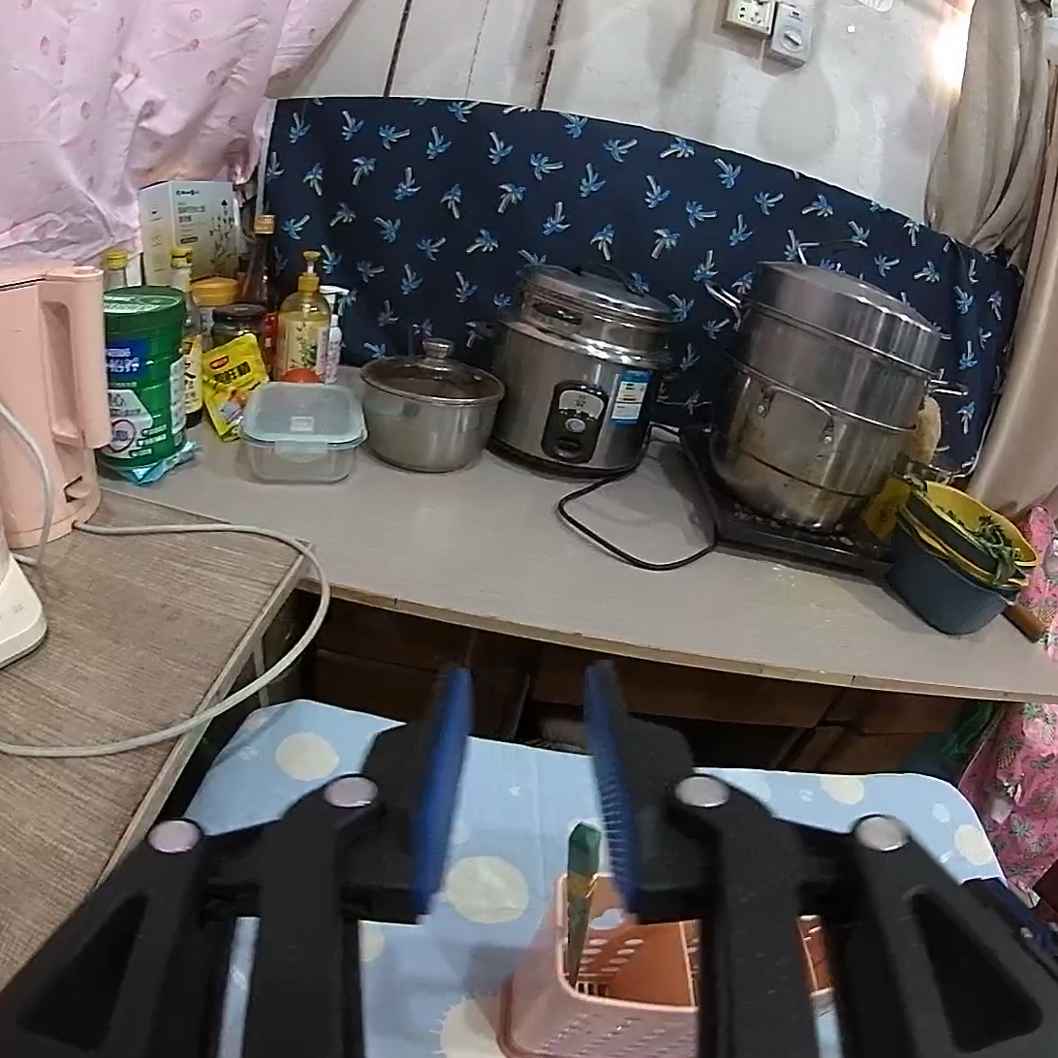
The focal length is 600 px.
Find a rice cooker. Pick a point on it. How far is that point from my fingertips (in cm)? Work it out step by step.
Where the fingertips would meet: pixel (525, 677), depth ≈ 13.1 cm
Rice cooker: pixel (578, 370), depth ≈ 73.9 cm
Ahead = object depth − fingertip depth = 73.9 − 13.1 = 60.8 cm
Right of the fingertips ≈ 6.7 cm
Down from the fingertips ≈ -22.8 cm
Distance = √(ahead² + right² + down²) = √(60.8² + 6.7² + (-22.8)²) = 65.3 cm
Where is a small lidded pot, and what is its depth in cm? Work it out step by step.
Location: (426, 407)
Edge pixels: (363, 410), (499, 400)
Apparent span = √((499 − 363)² + (410 − 400)²) = 136 px
True span ≈ 17.4 cm
Depth = focal length × true span / apparent span = 600 × 17.4 / 136 = 76.8 cm
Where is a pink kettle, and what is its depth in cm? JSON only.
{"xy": [39, 399], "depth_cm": 36.6}
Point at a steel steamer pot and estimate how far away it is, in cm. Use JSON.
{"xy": [825, 399], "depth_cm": 64.3}
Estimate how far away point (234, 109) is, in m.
0.691
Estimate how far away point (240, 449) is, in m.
0.712
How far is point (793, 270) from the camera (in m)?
0.644
